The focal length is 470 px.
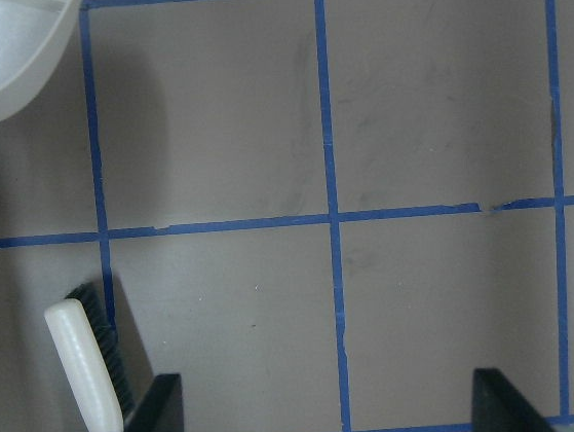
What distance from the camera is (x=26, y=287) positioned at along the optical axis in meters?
0.513

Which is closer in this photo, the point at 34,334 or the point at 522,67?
the point at 522,67

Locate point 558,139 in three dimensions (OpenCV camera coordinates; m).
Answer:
(0.283, -0.080, 0.488)

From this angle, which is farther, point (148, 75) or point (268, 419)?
point (268, 419)

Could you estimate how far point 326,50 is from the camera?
1.590 feet

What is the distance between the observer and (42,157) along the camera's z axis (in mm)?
498

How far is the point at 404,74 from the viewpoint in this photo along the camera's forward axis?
1.593ft

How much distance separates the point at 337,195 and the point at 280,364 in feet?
0.628

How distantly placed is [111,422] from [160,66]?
14.03 inches

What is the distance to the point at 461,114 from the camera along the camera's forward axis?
48.8cm

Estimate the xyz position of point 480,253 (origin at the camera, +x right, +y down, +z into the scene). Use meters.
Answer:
(0.205, 0.040, 0.501)

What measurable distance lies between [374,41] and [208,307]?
1.074 feet

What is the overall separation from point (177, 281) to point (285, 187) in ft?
0.502

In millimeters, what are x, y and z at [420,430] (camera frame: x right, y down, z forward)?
(146, 233, 519)

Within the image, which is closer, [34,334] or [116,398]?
[116,398]

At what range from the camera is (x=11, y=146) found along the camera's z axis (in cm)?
49.7

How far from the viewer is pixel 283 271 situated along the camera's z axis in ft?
1.661

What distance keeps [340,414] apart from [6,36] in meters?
0.501

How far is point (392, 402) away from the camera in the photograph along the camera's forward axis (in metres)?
0.517

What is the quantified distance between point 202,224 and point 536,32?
39.9cm

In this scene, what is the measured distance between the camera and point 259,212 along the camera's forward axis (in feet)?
1.644
